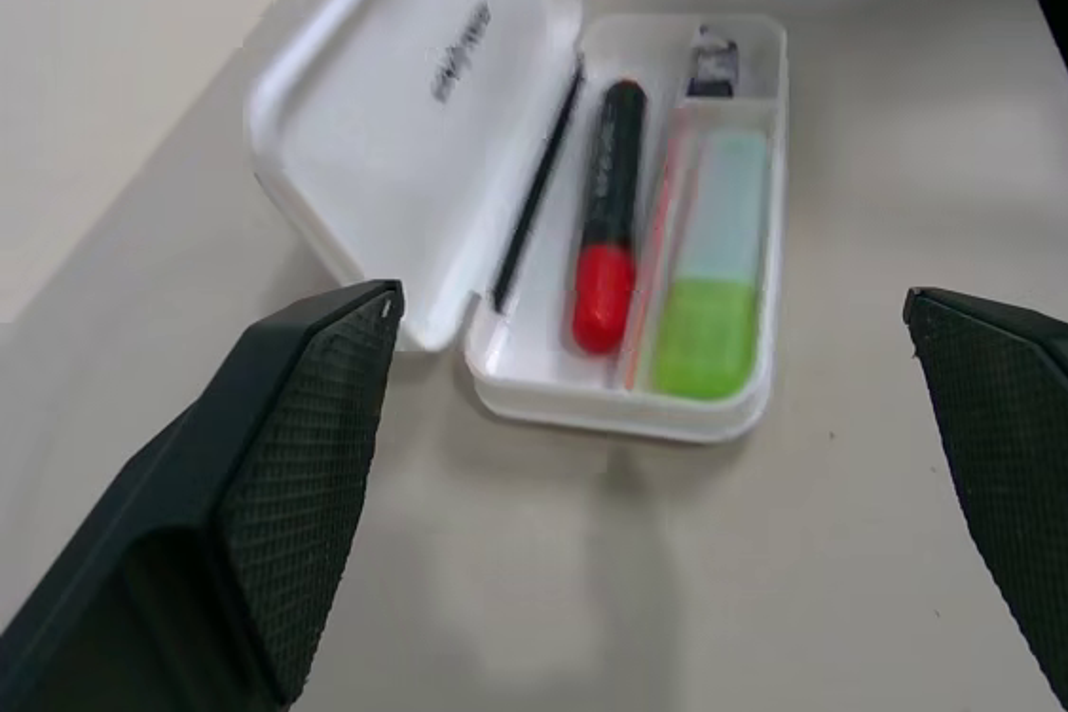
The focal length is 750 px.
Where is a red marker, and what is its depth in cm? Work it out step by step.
Location: (604, 280)
Edge pixels: (584, 215), (633, 218)
Apparent span = √((633 − 584)² + (218 − 215)²) = 49 px
Actual span ≈ 1.6 cm
Distance = focal length × actual span / apparent span = 750 × 1.6 / 49 = 24.5 cm
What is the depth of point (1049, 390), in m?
0.07
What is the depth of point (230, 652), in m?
0.06
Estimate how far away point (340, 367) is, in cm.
8.1
